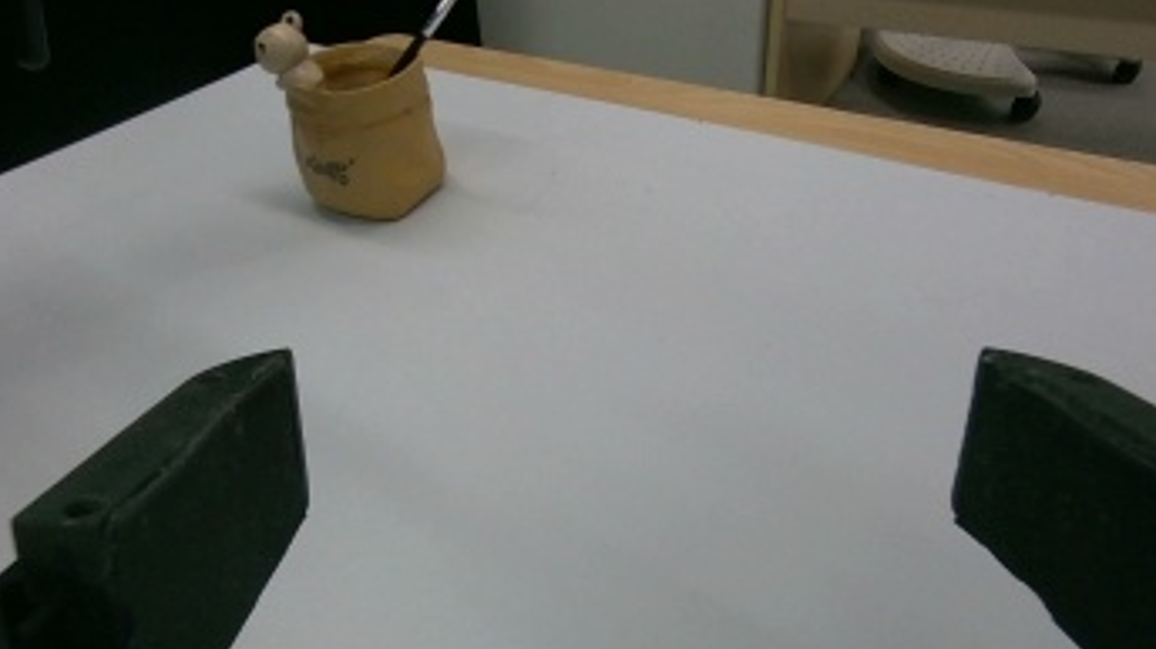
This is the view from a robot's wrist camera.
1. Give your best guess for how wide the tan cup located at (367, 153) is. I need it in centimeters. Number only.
7.8
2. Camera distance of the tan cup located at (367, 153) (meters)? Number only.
0.384
